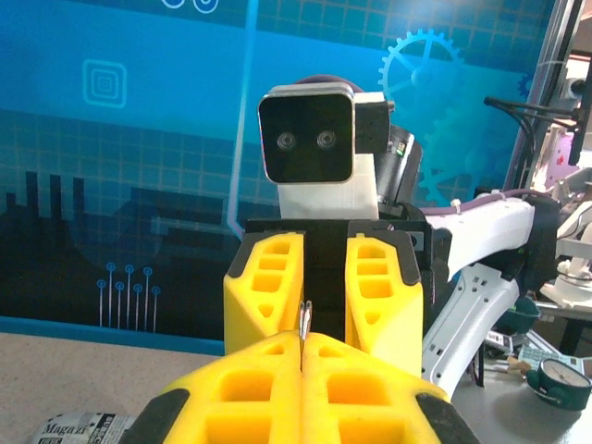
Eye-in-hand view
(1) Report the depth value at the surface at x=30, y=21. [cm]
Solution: Close to 59.7 cm.
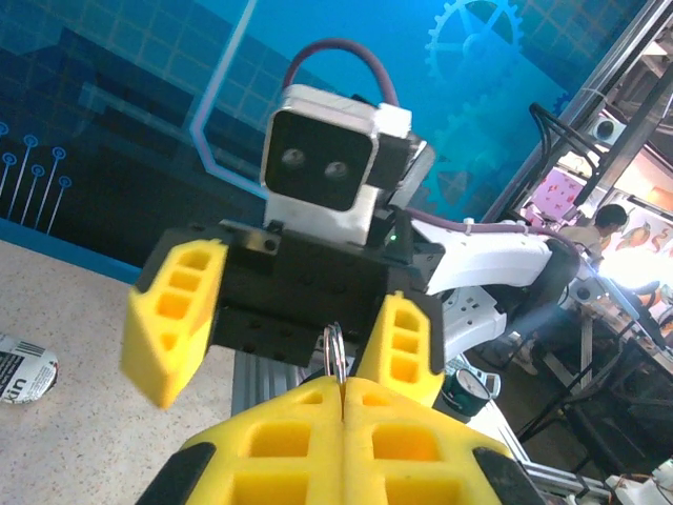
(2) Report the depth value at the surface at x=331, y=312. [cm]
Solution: Close to 19.9 cm.
